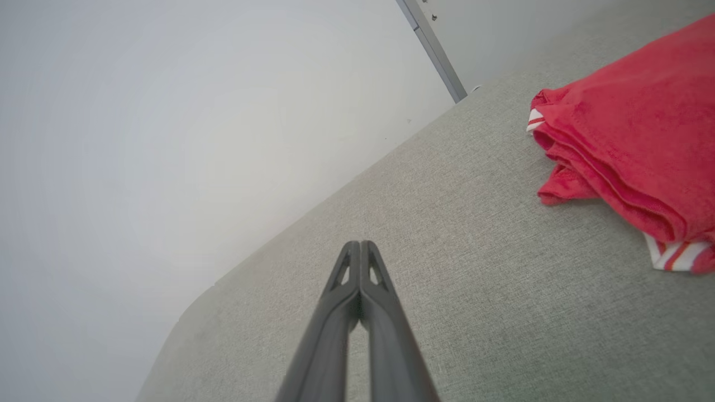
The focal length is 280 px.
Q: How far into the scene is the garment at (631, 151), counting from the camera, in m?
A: It's 0.151 m away.
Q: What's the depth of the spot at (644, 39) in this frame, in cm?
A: 24.3 cm.
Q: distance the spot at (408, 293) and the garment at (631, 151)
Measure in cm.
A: That's roughly 17.4 cm.
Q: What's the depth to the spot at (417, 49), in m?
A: The spot at (417, 49) sits about 0.537 m away.
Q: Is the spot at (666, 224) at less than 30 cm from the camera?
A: yes
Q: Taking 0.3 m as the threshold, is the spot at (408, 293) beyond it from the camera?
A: no
